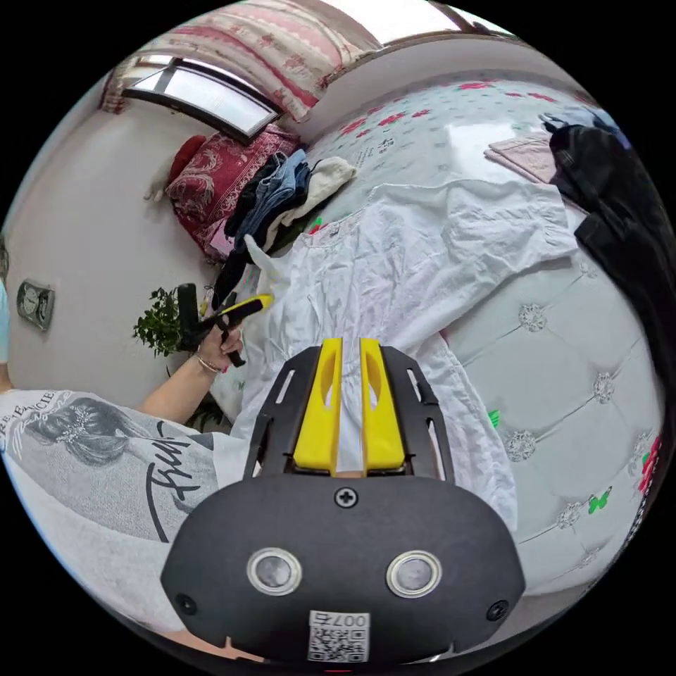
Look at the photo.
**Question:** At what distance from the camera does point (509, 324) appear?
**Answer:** 6.7 inches

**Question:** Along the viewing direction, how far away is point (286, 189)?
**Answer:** 17.9 inches

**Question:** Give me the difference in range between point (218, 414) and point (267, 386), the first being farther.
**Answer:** 34.0 inches

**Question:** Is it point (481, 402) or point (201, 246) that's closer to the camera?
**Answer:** point (481, 402)

